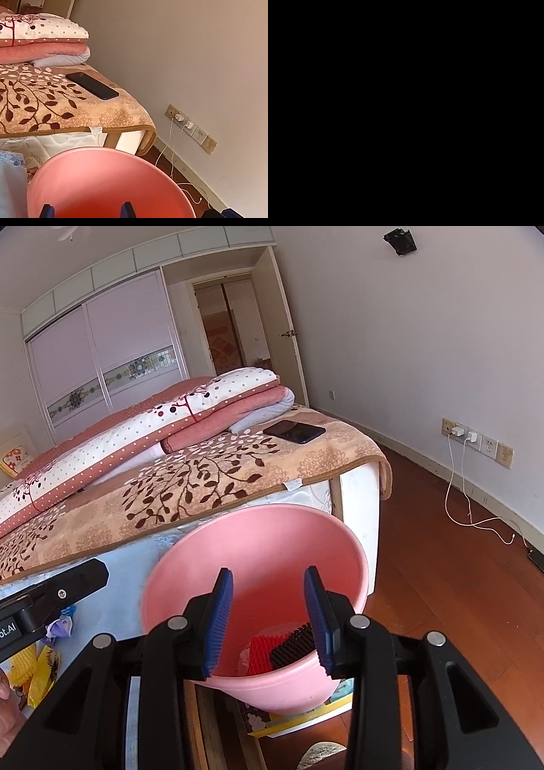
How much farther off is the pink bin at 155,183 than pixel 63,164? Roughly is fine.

0.05 m

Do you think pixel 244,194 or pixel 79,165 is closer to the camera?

Pixel 79,165

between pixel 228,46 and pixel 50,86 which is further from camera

Pixel 228,46

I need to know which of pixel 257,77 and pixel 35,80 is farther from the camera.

Pixel 257,77

